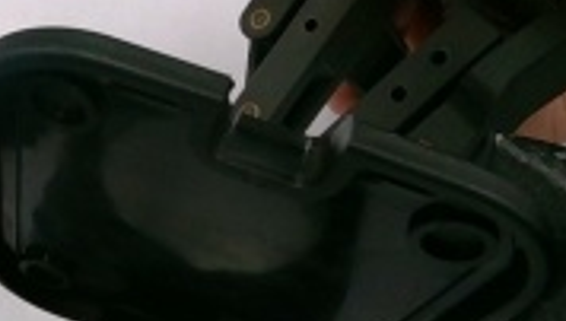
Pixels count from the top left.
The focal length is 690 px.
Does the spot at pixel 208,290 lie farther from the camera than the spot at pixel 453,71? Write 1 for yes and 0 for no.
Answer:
0
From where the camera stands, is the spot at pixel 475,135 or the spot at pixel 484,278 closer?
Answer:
spot at pixel 484,278
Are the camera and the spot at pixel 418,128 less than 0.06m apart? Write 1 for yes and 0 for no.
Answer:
0
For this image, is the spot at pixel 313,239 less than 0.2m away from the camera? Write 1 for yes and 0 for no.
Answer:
1
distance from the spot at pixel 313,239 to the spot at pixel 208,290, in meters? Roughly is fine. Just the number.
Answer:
0.02
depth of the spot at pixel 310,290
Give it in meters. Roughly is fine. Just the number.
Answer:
0.09
